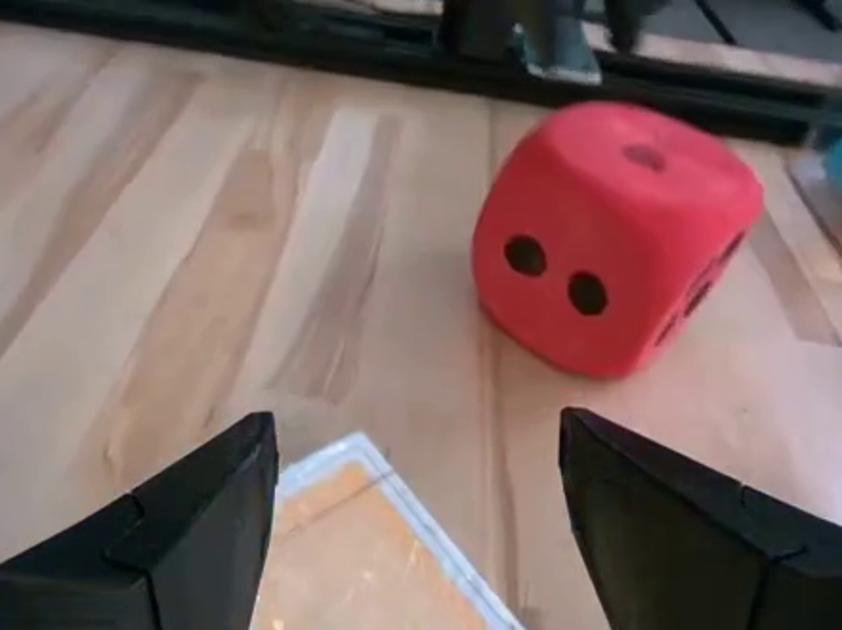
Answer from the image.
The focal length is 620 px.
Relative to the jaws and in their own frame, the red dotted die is 7cm right, 2cm up and 11cm forward.
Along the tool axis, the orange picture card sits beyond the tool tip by 3cm.
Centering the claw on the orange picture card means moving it 1cm left and 7cm down.
